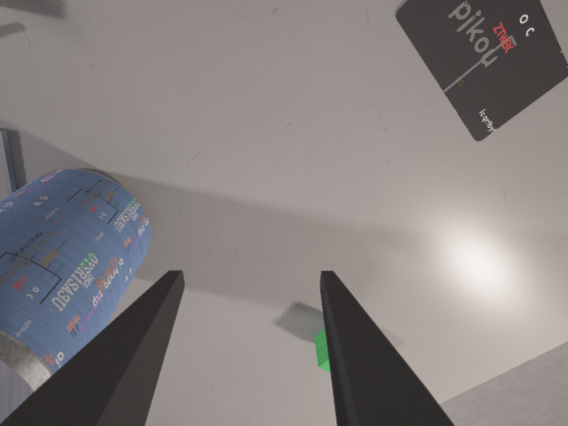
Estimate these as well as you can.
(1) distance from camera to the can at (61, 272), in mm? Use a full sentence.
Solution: Measured from the camera, the can at (61, 272) is 126 mm away.
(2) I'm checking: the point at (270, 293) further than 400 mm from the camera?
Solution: Nope.
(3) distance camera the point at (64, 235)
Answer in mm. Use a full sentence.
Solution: The point at (64, 235) has a depth from the camera of 137 mm.
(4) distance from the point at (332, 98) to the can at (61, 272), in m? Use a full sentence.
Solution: The distance of the point at (332, 98) from the can at (61, 272) is about 0.146 m.
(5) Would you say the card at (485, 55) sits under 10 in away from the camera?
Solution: Yep.
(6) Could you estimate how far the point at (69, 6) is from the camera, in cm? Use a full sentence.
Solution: From the viewpoint of this photo, the point at (69, 6) is 14.8 cm away.
